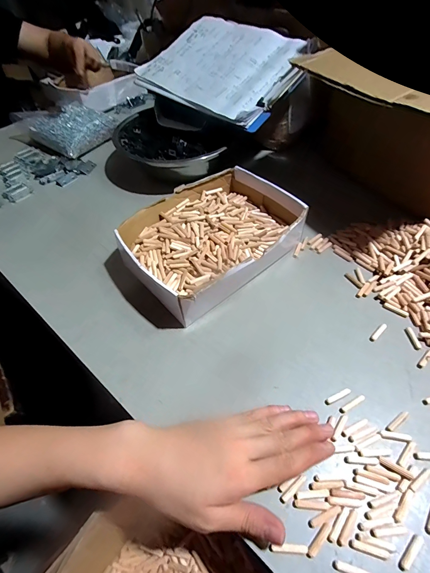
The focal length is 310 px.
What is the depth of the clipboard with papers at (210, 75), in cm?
58.3
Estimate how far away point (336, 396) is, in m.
0.328
